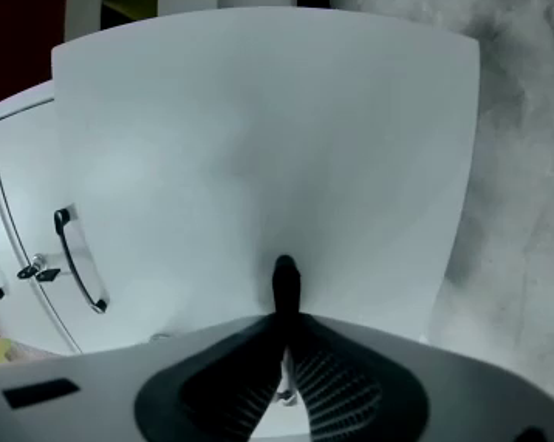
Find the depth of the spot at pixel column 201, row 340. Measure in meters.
Maybe 0.082 m.
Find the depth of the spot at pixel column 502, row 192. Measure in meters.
Maybe 0.138 m.
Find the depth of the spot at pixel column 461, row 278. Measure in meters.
Maybe 0.187 m.
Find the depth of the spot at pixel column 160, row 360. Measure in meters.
Maybe 0.066 m.
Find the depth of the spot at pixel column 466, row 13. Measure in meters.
Maybe 0.125 m.
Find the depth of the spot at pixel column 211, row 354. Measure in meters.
Maybe 0.073 m.
